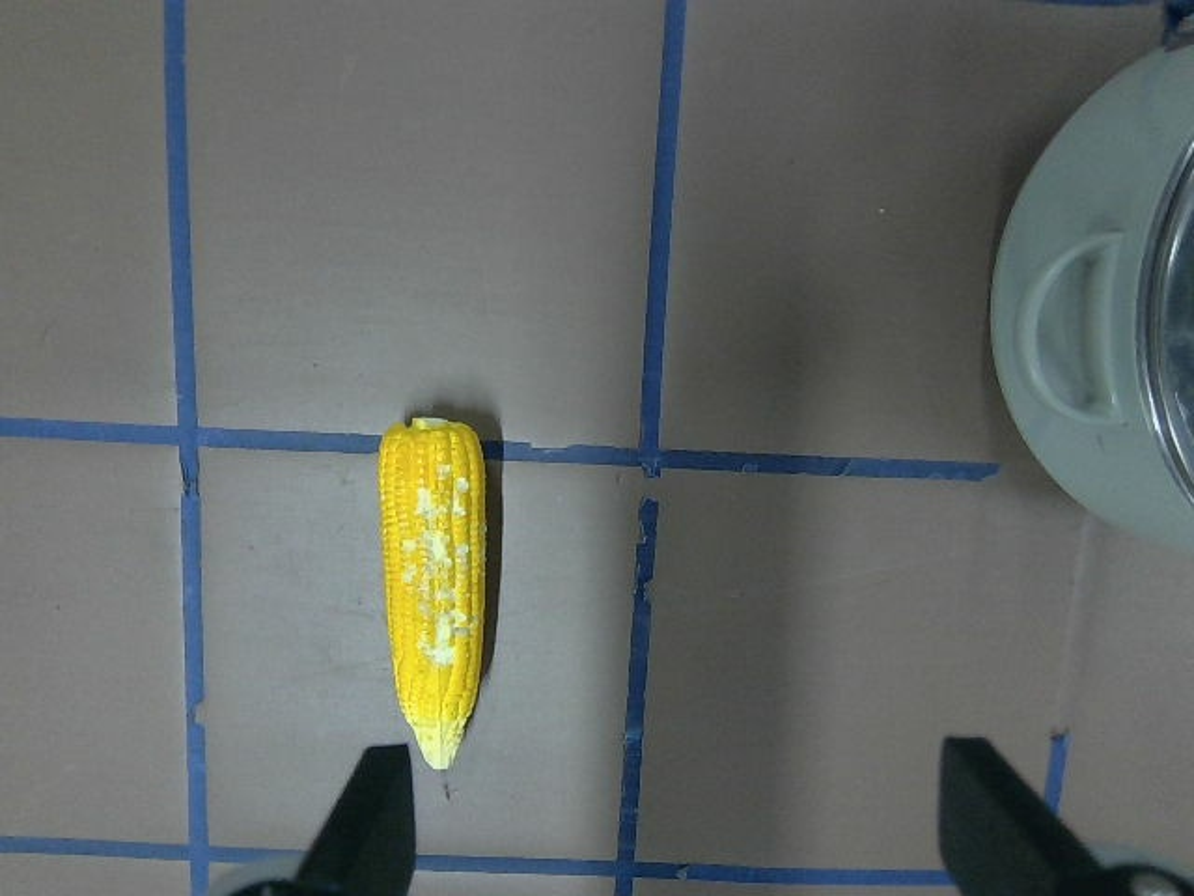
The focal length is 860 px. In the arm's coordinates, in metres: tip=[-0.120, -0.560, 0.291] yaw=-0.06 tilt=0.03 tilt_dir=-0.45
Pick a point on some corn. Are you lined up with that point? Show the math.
Corn: pixel (430, 467)
Where the gripper would land: (614, 491)
Error right in the image ≈ -0.087 m
Error up in the image ≈ 0.022 m
Image right, in the arm's axes = (cos(yaw), sin(yaw)) = (cos(-0.06), sin(-0.06)) = (0.998, -0.060)
Image up, in the arm's axes = (-sin(yaw), cos(yaw)) = (0.060, 0.998)
Move = error right × image right + error up × image up = -0.087 × (0.998, -0.060) + 0.022 × (0.060, 0.998) = (-0.086, 0.027) m
Goal = tip + move = (-0.120, -0.560) + (-0.086, 0.027) = (-0.206, -0.533) m
Length of the move = √((-0.086)² + 0.027²) = 0.090 m
Lined up (within 0.02 m)? 0.090 ≥ 0.02, so no
